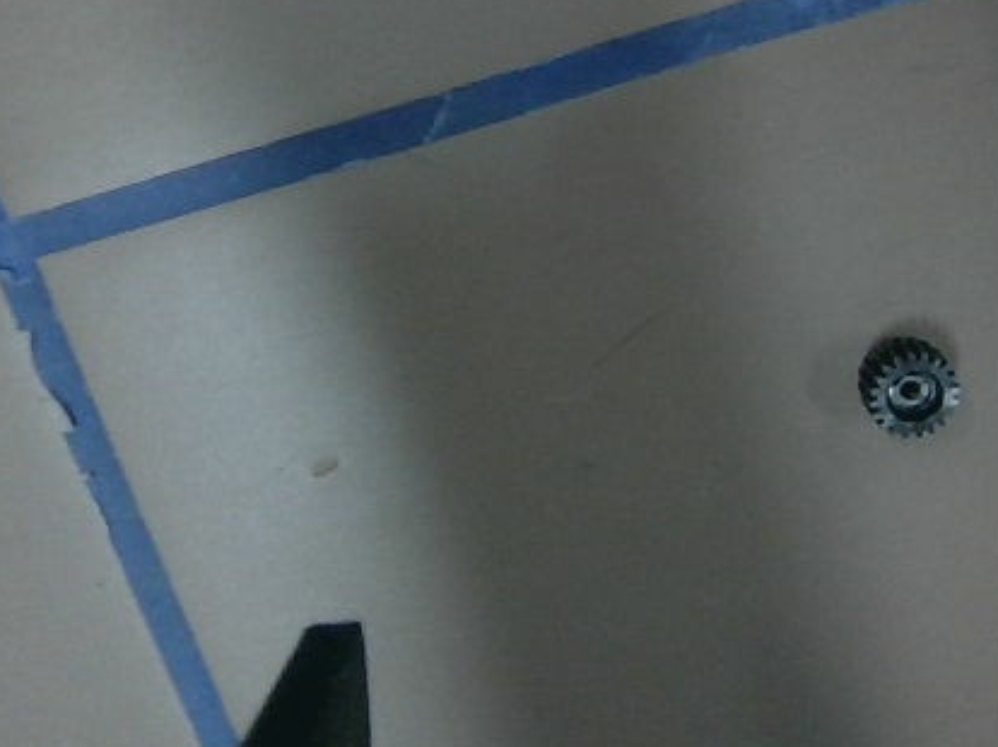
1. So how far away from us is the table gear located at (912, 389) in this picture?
25.3 cm from the camera.
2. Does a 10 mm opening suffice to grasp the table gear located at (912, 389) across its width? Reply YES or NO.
NO
